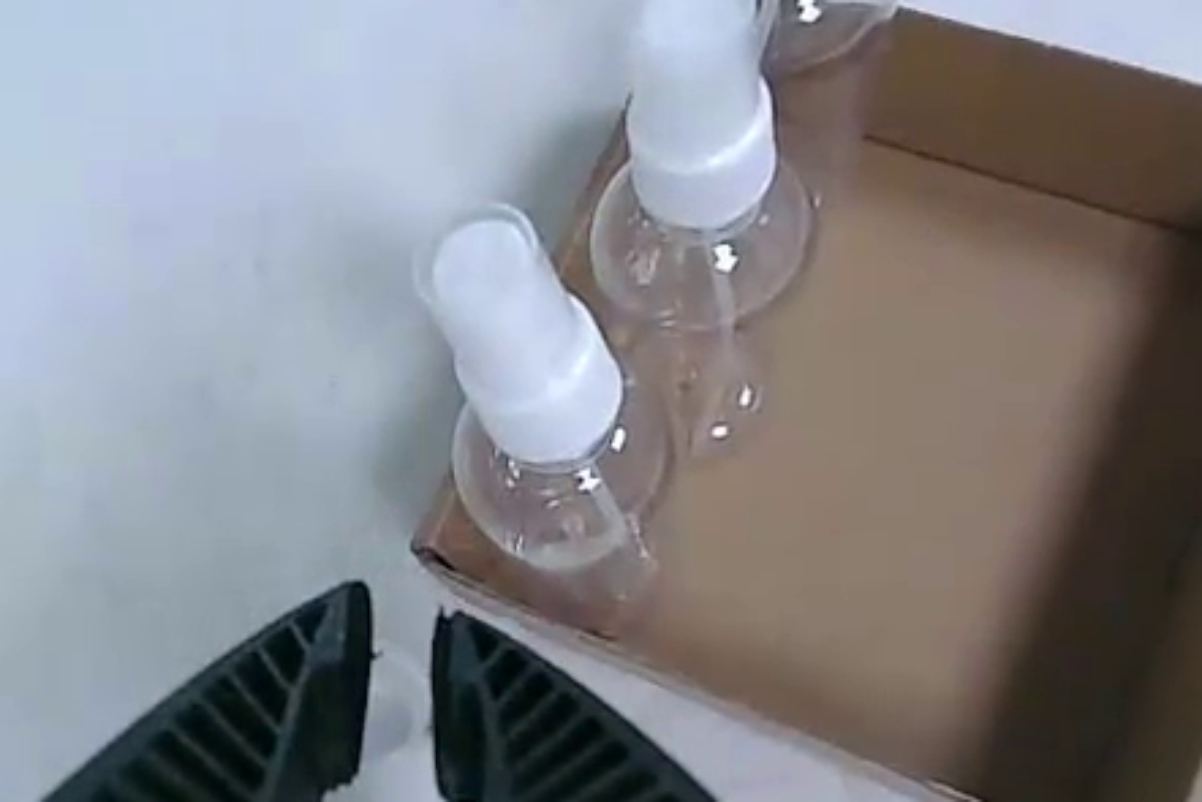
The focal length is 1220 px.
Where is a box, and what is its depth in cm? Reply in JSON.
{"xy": [980, 401], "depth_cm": 31.7}
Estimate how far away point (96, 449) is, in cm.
34.6
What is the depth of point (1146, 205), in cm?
31.1
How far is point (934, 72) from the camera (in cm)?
30.1
